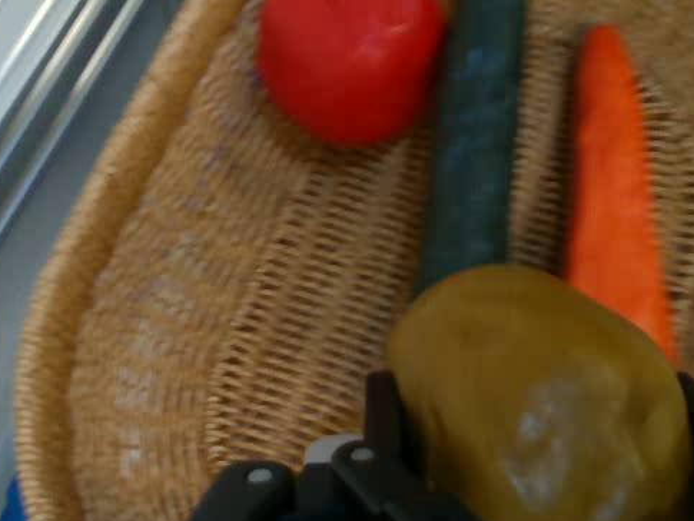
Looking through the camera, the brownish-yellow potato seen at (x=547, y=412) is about 0.14 m away.
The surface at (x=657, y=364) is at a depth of 0.16 m.
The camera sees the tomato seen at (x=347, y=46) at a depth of 0.34 m.
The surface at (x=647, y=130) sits 0.38 m from the camera.
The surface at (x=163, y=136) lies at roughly 0.36 m from the camera.
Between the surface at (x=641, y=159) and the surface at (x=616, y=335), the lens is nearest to the surface at (x=616, y=335).
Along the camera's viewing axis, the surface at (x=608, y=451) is 0.14 m out.
